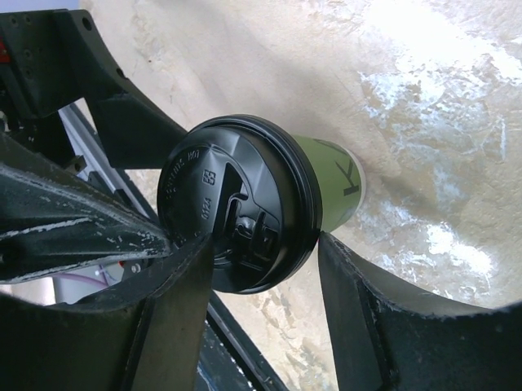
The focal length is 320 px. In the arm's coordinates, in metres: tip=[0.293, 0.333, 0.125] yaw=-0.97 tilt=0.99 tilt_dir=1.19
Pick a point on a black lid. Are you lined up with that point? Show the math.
Black lid: at (238, 181)
Where the gripper would land if lowered straight down: (264, 239)
Gap right in the image ≈ -0.005 m
Gap up in the image ≈ 0.026 m
Image right, in the arm's axes = (cos(yaw), sin(yaw)) = (cos(-0.97), sin(-0.97)) = (0.565, -0.825)
Image up, in the arm's axes = (-sin(yaw), cos(yaw)) = (0.825, 0.565)
Move = gap right · image right + gap up · image up = -0.005 · (0.565, -0.825) + 0.026 · (0.825, 0.565) = (0.019, 0.019) m
Target = tip + move = (0.293, 0.333) + (0.019, 0.019) = (0.312, 0.352) m
Distance to move = √(0.019² + 0.019²) = 0.027 m
Lined up (within 0.02 m)? 0.027 ≥ 0.02, so no
